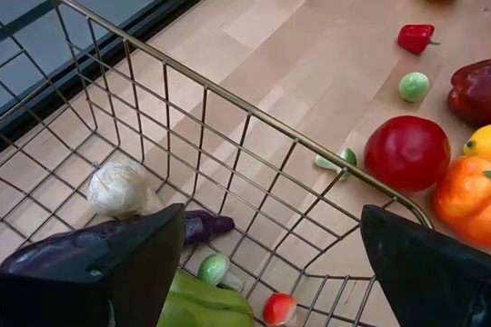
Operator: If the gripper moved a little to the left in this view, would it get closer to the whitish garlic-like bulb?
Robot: Yes
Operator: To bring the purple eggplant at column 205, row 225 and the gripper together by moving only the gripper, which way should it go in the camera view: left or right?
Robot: Left
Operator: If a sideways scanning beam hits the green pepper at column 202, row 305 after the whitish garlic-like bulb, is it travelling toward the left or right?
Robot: Right
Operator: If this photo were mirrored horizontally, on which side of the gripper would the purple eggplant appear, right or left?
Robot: Right
